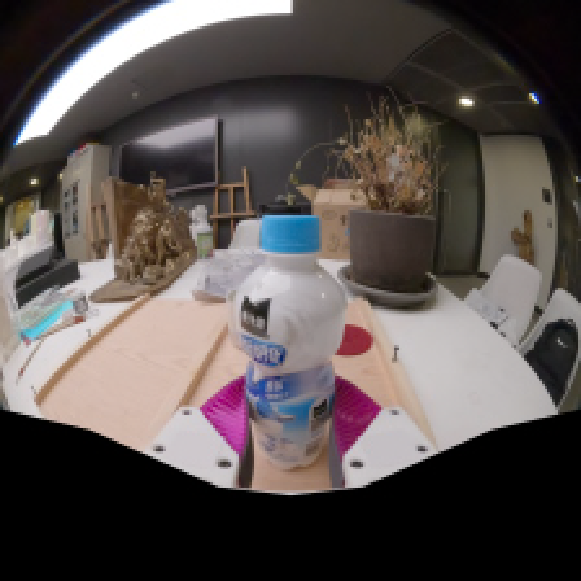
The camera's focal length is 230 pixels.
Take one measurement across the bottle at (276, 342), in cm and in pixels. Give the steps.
Actual size ≈ 4.7 cm
Opposite edges: (237, 342), (341, 342)
Size in the image = 341 - 237 = 104 px
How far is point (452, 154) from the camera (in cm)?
223.3
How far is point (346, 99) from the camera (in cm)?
192.9
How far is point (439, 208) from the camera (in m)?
2.584
